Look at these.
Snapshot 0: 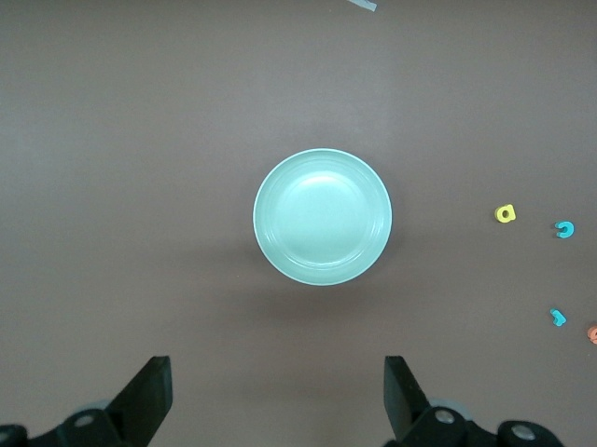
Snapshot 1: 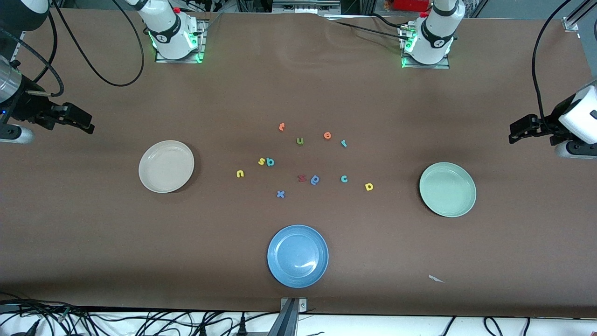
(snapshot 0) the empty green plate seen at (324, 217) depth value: 53.2 cm.
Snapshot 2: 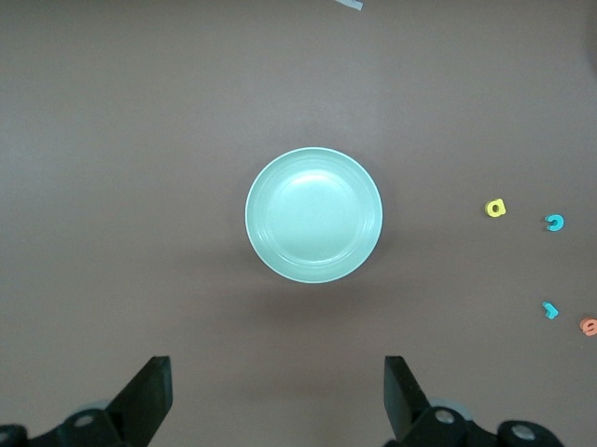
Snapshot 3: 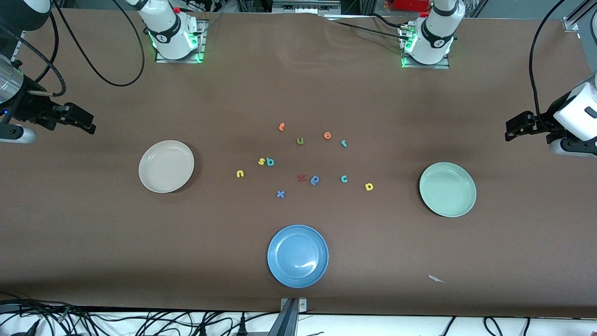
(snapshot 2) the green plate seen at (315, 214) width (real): 19.8 cm.
